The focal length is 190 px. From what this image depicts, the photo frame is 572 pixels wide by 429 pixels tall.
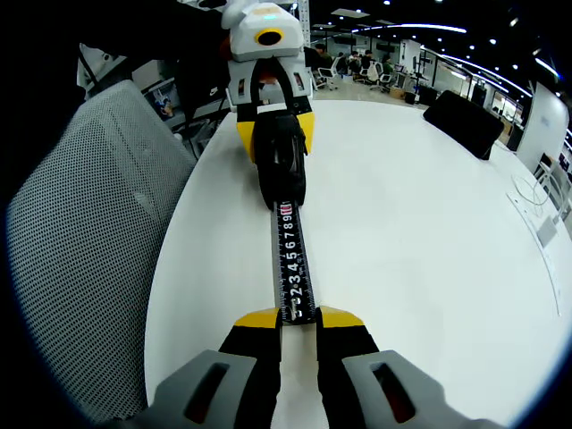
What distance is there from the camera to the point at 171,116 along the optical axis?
0.85 meters

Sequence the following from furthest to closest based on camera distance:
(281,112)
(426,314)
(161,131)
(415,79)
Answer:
(415,79)
(161,131)
(281,112)
(426,314)

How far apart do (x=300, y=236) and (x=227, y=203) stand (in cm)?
9.9

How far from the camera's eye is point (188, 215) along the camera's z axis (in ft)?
0.64

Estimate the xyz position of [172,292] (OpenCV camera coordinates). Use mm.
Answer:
(-107, 65, 135)

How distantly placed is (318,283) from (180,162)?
272mm

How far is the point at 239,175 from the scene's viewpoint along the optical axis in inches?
9.32

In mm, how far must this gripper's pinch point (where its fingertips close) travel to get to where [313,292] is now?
15

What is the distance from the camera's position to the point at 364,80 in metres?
3.46

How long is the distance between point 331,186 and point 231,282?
145 mm

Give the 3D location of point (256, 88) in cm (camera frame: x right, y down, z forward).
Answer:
(-4.1, -14.8, 17.4)

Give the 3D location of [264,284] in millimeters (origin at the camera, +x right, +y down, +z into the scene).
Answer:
(-23, 51, 140)

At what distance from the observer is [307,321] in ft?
0.37

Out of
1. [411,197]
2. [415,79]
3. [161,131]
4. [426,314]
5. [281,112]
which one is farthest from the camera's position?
[415,79]

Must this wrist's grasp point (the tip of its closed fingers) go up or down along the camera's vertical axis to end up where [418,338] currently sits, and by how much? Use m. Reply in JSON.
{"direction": "down", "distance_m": 0.027}

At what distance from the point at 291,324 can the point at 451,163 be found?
362mm

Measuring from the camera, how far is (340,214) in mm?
181

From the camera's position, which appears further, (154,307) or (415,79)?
(415,79)

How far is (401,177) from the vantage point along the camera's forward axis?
8.52 inches

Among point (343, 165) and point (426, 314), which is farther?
point (343, 165)

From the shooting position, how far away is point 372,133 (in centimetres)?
30.5

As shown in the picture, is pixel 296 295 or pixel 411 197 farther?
pixel 411 197

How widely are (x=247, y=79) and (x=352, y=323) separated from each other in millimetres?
236

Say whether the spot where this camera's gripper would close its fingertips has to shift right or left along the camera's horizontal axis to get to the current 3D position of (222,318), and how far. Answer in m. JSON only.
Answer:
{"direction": "left", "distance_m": 0.058}

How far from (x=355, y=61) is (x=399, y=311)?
5.14 m

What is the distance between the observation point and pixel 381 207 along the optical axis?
18.4 cm

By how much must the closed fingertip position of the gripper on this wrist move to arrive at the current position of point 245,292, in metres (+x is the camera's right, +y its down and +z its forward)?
(-0.041, -0.005, 0.011)
